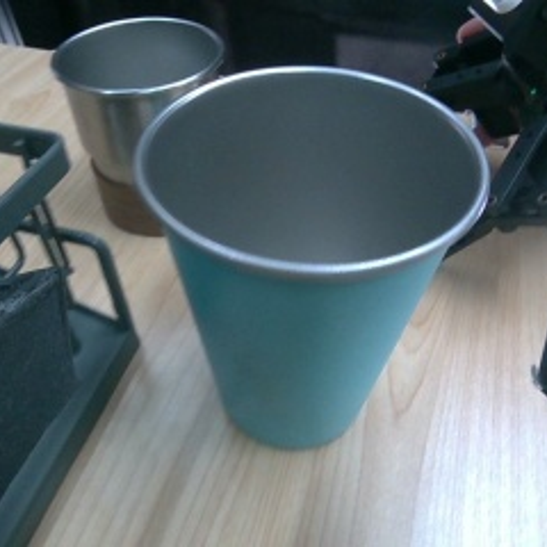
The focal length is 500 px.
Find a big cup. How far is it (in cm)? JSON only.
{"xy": [311, 172], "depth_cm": 16.5}
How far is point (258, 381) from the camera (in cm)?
14.1
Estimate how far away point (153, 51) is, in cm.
25.0
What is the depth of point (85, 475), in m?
0.177
